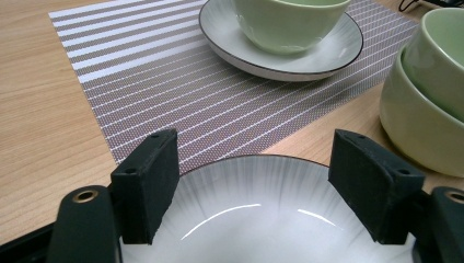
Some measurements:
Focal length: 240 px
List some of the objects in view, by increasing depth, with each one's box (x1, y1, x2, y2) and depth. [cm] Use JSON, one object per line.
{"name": "light green bowl", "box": [404, 9, 464, 122], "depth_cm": 14.3}
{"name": "white plate", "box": [121, 156, 414, 263], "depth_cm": 14.9}
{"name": "light green bowl", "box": [380, 48, 464, 178], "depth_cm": 16.1}
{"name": "light green bowl", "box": [233, 0, 350, 55], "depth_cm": 21.7}
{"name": "striped placemat", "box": [49, 0, 417, 172], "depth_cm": 24.4}
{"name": "white plate", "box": [199, 0, 363, 81], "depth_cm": 28.4}

